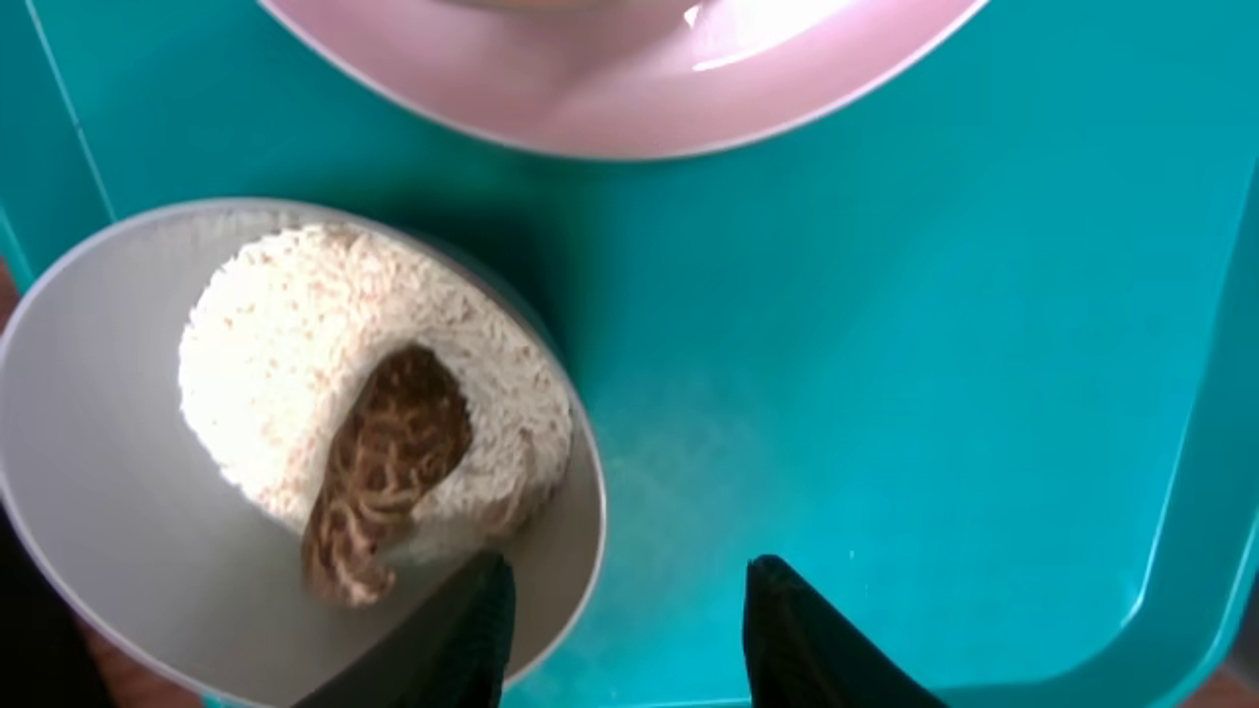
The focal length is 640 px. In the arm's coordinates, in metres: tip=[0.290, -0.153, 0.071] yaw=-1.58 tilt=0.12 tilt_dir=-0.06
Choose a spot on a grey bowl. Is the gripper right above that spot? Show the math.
Grey bowl: pixel (99, 453)
Going straight down, the gripper lands at: (626, 384)
Gap right in the image ≈ -0.114 m
Gap up in the image ≈ -0.003 m
Image right, in the arm's axes = (cos(yaw), sin(yaw)) = (cos(-1.58), sin(-1.58)) = (-0.009, -1.000)
Image up, in the arm's axes = (-sin(yaw), cos(yaw)) = (1.000, -0.009)
Move = gap right × image right + gap up × image up = -0.114 × (-0.009, -1.000) + (-0.003) × (1.000, -0.009) = (-0.002, 0.114) m
Goal = tip + move = (0.290, -0.153) + (-0.002, 0.114) = (0.288, -0.039) m
Distance to move = √((-0.002)² + 0.114²) = 0.114 m
Lined up (within 0.02 m)? 0.114 ≥ 0.02, so no
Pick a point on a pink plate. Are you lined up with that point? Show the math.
Pink plate: pixel (630, 99)
Going straight down, the gripper lands at: (626, 384)
Gap right in the image ≈ 0.000 m
Gap up in the image ≈ 0.070 m
Image right, in the arm's axes = (cos(yaw), sin(yaw)) = (cos(-1.58), sin(-1.58)) = (-0.009, -1.000)
Image up, in the arm's axes = (-sin(yaw), cos(yaw)) = (1.000, -0.009)
Move = gap right × image right + gap up × image up = 0.000 × (-0.009, -1.000) + 0.070 × (1.000, -0.009) = (0.070, -0.001) m
Goal = tip + move = (0.290, -0.153) + (0.070, -0.001) = (0.360, -0.154) m
Distance to move = √(0.070² + (-0.001)²) = 0.070 m
Lined up (within 0.02 m)? 0.070 ≥ 0.02, so no
